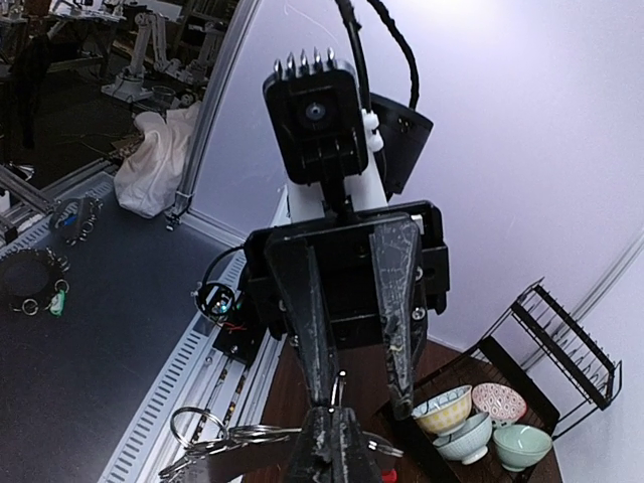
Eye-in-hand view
Q1. If you stretched a string from point 570,446 straight to point 532,298, how long would it be? (in millimeters)
A1. 382 millimeters.

Q2. How far does the camera sit from point 192,96? (in millimeters)
A2. 1009 millimeters.

Q3. Which is the more distant of point 401,367 and point 480,232?
A3. Point 480,232.

Q4. Is point 173,125 out past 1500 millimeters from the camera?
A4. Nope.

Q5. Say whether point 104,302 is located less than 330 millimeters from the camera that shot this.
A5. Nope.

Q6. depth from camera for point 532,298
(in millimeters)
A6. 685 millimeters.

Q7. For the log: distance between point 401,367 and point 104,302? (in millimeters)
A7. 523 millimeters.

Q8. Please tell me the depth of point 570,446 as seen from the camera. (in millimeters)
A8. 554 millimeters.

